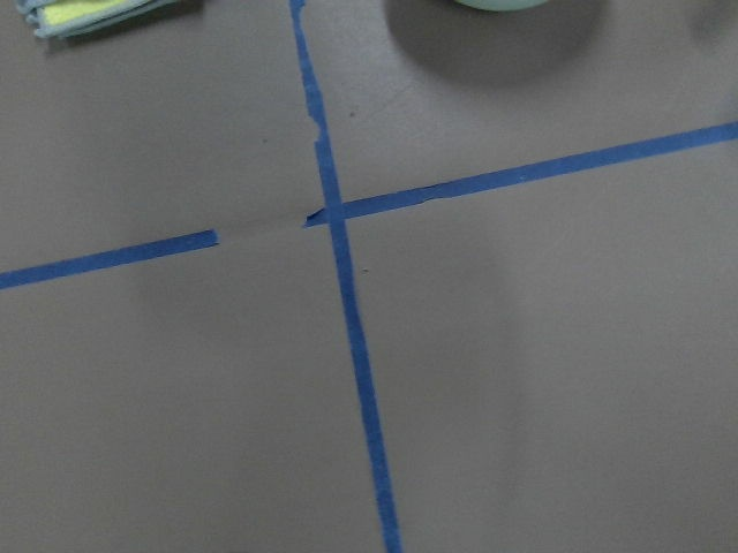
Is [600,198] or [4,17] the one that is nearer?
[600,198]

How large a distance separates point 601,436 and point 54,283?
1.081 ft

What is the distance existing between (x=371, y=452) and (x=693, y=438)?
0.18 m

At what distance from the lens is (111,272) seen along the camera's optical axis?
317mm

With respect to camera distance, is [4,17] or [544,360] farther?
[4,17]

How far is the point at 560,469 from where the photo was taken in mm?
299

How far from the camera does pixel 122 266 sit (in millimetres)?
317

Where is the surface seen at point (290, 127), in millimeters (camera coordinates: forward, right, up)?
(321, -48, 89)

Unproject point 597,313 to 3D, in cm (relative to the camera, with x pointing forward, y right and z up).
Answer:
(30.6, 13.0, -2.2)

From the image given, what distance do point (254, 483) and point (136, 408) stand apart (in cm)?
8.1

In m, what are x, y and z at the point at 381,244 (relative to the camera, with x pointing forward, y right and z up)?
(0.313, 0.006, 0.018)

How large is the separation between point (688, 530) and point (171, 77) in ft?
1.31

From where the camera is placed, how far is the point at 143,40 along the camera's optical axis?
330 mm

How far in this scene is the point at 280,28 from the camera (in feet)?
1.07

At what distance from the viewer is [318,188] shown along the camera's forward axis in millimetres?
317

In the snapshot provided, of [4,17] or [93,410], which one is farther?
[4,17]

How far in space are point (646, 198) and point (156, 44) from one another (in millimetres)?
310

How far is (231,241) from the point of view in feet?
1.04

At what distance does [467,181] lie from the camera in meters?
0.32

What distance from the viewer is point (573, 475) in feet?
0.98
